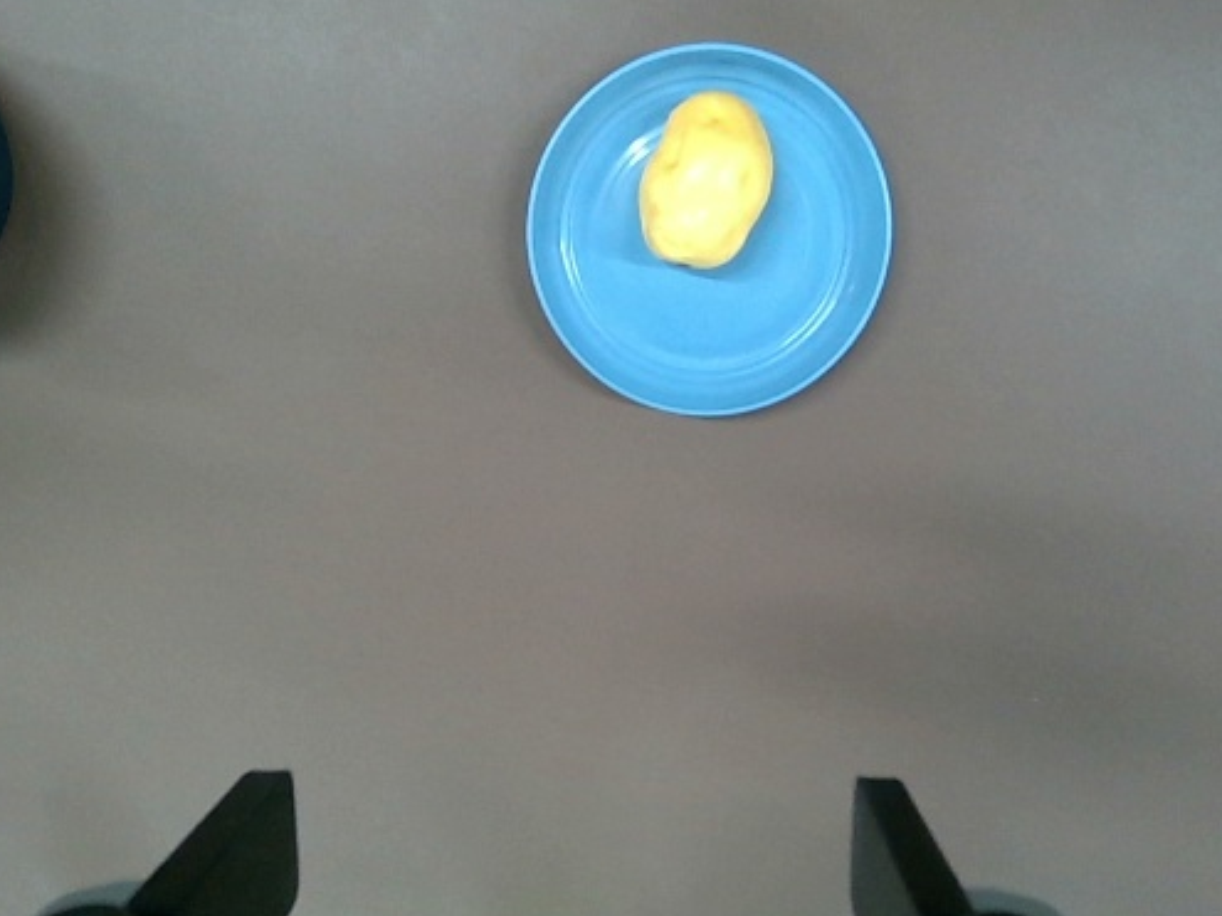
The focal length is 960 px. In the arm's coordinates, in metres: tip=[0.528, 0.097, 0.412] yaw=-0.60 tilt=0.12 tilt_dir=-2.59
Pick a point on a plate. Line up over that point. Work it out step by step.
Plate: at (719, 341)
Where the gripper would land: (652, 400)
Error right in the picture ≈ 0.039 m
Error up in the picture ≈ 0.033 m
Picture right, in the arm's axes = (cos(yaw), sin(yaw)) = (cos(-0.60), sin(-0.60)) = (0.825, -0.565)
Picture up, in the arm's axes = (-sin(yaw), cos(yaw)) = (0.565, 0.825)
Move = error right × picture right + error up × picture up = 0.039 × (0.825, -0.565) + 0.033 × (0.565, 0.825) = (0.051, 0.005) m
Goal = tip + move = (0.528, 0.097) + (0.051, 0.005) = (0.579, 0.102) m
Distance to move = √(0.051² + 0.005²) = 0.051 m
Lined up to begin with (within 0.02 m)? 0.051 ≥ 0.02, so no
